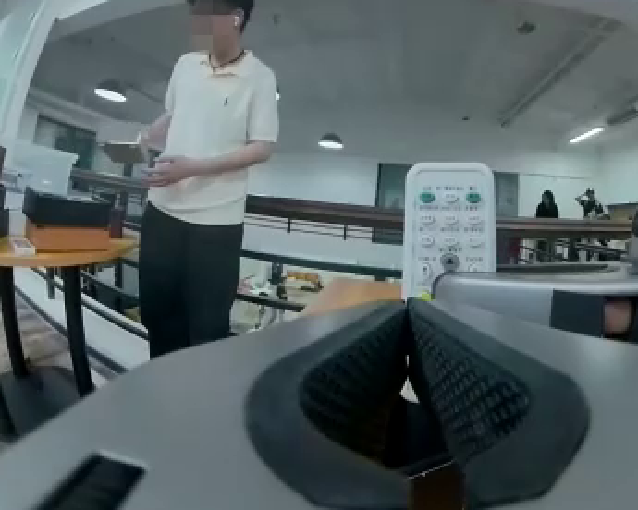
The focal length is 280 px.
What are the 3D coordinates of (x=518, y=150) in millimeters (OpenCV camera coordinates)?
(3305, -1621, 3629)

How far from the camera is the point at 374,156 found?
4.32 m

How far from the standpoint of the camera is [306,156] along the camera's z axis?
4.66 m

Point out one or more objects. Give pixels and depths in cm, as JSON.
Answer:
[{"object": "person", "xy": [208, 182], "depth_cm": 89.6}]

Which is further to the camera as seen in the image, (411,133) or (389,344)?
(411,133)

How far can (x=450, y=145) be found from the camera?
392.8 centimetres

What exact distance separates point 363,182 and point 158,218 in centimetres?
390.3

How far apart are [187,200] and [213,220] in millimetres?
104

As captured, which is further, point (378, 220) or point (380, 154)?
point (380, 154)

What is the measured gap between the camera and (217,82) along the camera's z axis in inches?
32.01

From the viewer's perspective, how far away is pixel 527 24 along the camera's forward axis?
156.6cm

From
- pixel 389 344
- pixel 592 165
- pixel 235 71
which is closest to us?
pixel 389 344

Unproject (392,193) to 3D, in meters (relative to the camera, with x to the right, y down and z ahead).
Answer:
(1.203, -1.003, 4.471)

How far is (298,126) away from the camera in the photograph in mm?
4557

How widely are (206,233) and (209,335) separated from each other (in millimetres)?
360

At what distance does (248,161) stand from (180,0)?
148.7cm

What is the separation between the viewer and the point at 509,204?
4.02 meters

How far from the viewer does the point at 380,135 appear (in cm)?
420.3
